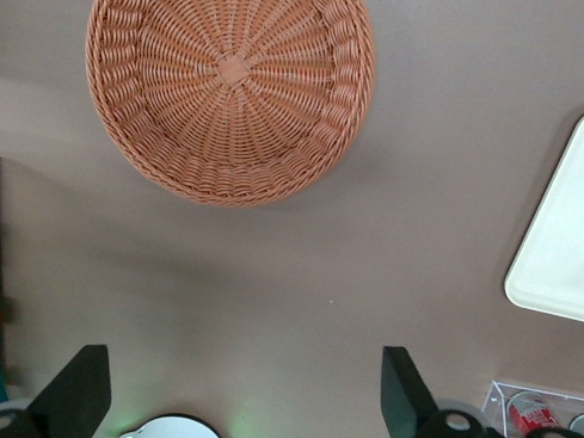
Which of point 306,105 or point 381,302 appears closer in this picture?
point 306,105

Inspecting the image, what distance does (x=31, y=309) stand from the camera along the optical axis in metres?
0.65

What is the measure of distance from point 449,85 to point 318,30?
15.9 centimetres

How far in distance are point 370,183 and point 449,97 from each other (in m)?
0.13

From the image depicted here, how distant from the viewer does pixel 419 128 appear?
21.07 inches

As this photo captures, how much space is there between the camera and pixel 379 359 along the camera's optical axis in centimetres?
66.2

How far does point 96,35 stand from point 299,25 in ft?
0.68

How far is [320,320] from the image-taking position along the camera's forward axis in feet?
2.10

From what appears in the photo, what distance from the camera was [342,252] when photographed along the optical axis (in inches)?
23.62

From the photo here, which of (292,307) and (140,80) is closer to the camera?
(140,80)

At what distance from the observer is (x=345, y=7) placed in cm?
44.8

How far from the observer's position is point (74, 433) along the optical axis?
124 millimetres

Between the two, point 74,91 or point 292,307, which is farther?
point 292,307

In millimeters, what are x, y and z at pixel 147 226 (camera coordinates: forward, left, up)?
(595, 187, -9)

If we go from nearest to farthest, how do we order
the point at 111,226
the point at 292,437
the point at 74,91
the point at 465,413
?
1. the point at 465,413
2. the point at 74,91
3. the point at 111,226
4. the point at 292,437

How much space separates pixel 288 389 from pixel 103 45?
0.52m

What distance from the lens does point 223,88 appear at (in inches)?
20.19

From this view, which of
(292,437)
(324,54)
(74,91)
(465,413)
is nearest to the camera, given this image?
(465,413)

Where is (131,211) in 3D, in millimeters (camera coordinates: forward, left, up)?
(588, 205, 9)

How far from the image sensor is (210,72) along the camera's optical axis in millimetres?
507

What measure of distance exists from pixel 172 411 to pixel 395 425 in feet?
2.17

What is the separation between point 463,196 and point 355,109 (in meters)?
0.19

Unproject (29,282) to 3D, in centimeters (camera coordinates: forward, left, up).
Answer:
(63.3, 36.3, -8.7)
